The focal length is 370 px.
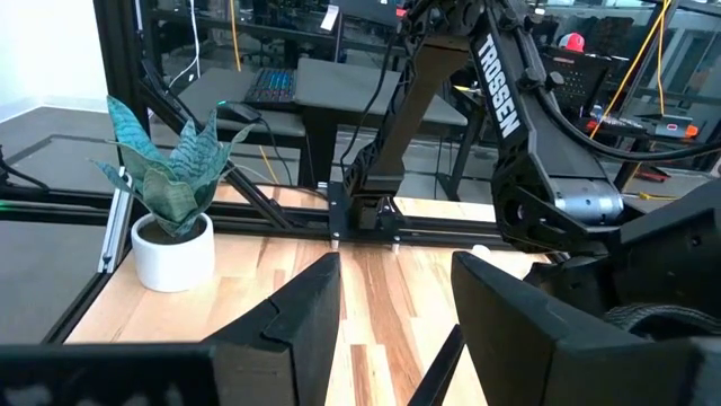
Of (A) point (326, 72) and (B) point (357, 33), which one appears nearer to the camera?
(A) point (326, 72)

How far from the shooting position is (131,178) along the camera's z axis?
0.422 meters

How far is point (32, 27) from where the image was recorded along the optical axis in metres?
2.640

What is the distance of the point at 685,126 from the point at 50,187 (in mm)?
3038

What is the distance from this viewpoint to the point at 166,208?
0.431 m

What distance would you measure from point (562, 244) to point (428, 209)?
543mm

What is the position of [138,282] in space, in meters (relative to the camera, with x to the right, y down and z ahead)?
(-0.305, 0.106, 0.482)

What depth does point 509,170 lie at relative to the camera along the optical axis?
266 mm

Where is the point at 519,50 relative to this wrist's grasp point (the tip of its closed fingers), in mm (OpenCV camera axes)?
(118, -147, 198)

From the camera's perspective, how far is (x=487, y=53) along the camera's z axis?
1.041ft

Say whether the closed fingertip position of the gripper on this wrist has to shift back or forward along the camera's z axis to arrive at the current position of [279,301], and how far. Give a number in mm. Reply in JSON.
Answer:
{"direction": "back", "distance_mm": 37}

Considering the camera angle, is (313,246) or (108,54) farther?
(313,246)

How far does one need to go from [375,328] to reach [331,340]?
41.2 centimetres

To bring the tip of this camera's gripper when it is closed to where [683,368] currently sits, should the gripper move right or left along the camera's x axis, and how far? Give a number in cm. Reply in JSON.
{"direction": "right", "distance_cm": 2.2}

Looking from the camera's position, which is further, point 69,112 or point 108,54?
point 69,112

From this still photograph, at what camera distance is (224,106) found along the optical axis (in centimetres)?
89.3

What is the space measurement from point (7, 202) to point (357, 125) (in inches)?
26.65

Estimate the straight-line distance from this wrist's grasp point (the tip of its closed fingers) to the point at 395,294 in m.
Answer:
0.451

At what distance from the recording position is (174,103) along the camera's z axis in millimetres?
510

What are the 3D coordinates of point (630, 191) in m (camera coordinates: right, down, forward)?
(2.351, -0.101, 3.239)

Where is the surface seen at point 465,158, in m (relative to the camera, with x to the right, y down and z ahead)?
(0.694, -0.311, 2.579)

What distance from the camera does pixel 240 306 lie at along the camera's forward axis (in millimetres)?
477

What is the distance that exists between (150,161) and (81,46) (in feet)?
11.071

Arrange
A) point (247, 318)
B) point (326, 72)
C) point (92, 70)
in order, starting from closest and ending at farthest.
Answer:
1. point (247, 318)
2. point (326, 72)
3. point (92, 70)

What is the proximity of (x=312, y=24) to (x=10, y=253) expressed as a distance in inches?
127.17

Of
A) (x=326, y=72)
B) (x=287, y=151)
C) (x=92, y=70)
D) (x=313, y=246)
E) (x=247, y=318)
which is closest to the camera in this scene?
(x=247, y=318)

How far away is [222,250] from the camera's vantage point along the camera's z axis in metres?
0.565
